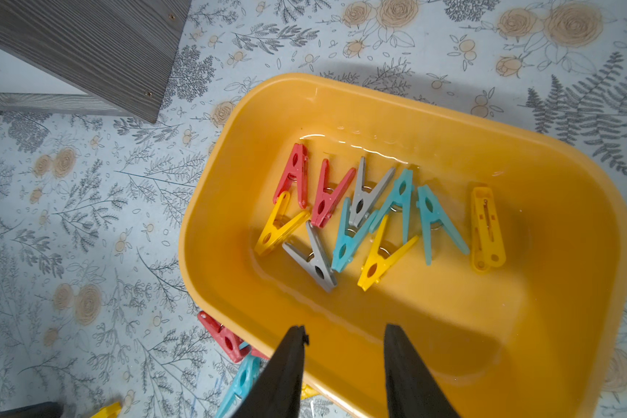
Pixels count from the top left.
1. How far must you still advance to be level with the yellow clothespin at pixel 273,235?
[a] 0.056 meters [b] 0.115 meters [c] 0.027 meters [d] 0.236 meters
[b] 0.115 meters
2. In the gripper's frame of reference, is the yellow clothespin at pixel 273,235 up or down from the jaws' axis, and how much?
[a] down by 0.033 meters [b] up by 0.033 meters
[a] down by 0.033 meters
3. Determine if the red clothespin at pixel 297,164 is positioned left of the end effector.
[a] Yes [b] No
[a] Yes
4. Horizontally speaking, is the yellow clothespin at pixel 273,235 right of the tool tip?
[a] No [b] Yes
[a] No
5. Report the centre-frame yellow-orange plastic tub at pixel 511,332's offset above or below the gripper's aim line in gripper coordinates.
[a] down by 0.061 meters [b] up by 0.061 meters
[a] down by 0.061 meters
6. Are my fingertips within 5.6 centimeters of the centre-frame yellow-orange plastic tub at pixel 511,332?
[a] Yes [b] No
[b] No
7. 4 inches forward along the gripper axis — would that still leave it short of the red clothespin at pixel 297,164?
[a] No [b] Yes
[b] Yes
